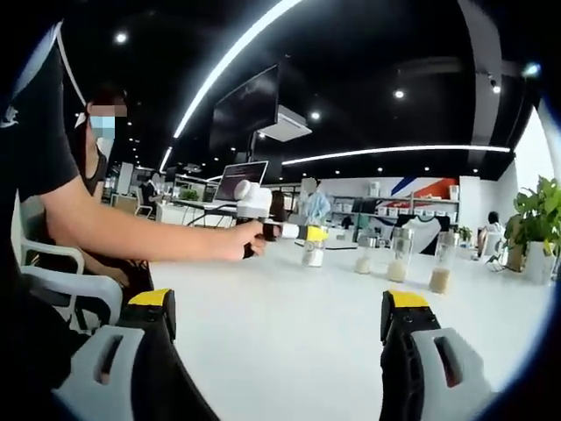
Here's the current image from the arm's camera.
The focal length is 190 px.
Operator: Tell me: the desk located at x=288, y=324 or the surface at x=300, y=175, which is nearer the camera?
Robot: The desk located at x=288, y=324 is nearer the lens.
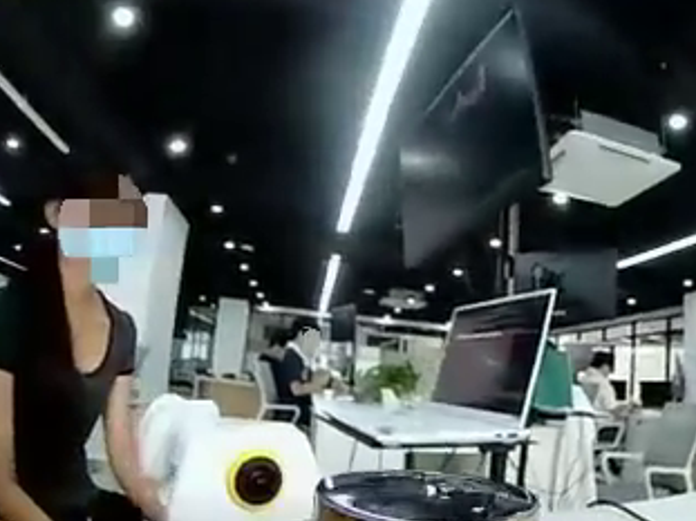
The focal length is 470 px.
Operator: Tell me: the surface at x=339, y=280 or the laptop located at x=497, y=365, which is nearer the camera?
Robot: The laptop located at x=497, y=365 is nearer the lens.
